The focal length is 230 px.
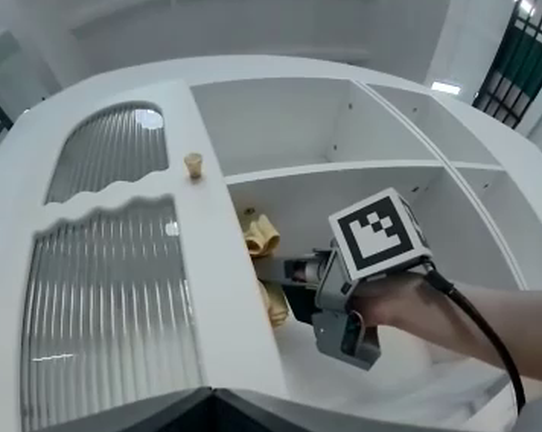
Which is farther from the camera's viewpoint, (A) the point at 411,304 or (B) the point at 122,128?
(B) the point at 122,128

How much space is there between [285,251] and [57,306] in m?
0.382

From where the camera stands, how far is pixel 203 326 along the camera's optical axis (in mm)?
152

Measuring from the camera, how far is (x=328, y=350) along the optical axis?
21.4 centimetres

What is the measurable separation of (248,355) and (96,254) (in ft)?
0.572

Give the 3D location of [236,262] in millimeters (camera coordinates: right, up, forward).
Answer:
(-28, -39, 191)

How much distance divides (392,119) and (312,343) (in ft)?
1.561

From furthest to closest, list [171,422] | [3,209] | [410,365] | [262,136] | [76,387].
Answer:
[262,136]
[410,365]
[3,209]
[76,387]
[171,422]

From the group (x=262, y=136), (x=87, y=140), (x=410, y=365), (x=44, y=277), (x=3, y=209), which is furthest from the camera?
(x=262, y=136)

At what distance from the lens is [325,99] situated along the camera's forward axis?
0.575 metres

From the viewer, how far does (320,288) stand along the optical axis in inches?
8.24

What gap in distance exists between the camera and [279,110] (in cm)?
55.6

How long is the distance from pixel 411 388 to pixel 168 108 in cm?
68.5

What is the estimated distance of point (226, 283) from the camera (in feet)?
0.582

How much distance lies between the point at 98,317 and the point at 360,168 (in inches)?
14.06

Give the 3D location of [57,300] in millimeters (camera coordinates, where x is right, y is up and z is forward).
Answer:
(-197, -70, 143)

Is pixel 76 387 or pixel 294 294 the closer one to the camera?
pixel 76 387

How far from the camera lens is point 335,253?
0.704 ft

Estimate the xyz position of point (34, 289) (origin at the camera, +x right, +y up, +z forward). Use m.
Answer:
(-0.233, -0.061, 0.143)

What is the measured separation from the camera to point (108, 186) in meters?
0.228

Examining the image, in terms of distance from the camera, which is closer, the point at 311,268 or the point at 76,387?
the point at 76,387

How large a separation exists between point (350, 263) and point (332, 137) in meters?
0.541

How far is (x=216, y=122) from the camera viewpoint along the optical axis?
20.38 inches
